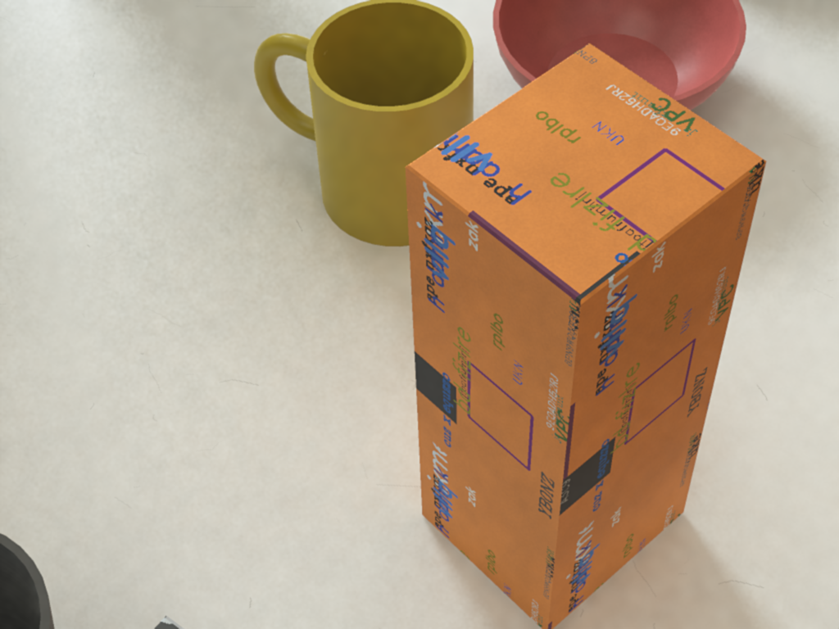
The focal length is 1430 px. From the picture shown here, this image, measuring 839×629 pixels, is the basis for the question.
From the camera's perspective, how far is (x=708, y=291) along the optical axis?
443mm

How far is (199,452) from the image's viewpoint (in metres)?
0.595

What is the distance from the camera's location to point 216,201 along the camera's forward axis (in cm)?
68.2

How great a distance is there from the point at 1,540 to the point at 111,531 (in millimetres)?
106

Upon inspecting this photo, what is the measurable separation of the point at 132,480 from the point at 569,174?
0.263 m

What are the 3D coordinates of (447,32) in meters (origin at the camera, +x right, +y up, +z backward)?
(0.013, 0.125, -0.635)

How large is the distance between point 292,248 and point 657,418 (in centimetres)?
23.8

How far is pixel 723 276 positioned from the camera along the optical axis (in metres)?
0.445

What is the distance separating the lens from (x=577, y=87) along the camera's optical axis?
43.3 cm

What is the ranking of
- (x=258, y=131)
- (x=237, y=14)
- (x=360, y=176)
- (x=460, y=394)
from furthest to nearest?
1. (x=237, y=14)
2. (x=258, y=131)
3. (x=360, y=176)
4. (x=460, y=394)

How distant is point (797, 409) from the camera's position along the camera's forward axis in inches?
23.65

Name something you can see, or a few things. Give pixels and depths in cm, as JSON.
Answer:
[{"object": "box", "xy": [570, 323], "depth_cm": 39.2}]

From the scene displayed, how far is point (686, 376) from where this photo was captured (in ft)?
1.561

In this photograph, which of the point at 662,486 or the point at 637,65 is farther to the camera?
the point at 637,65

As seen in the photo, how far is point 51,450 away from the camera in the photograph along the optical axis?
0.598m

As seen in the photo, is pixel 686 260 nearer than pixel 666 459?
Yes

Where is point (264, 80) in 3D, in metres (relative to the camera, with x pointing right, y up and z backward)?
(-0.072, 0.109, -0.664)

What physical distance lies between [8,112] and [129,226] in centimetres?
10.6
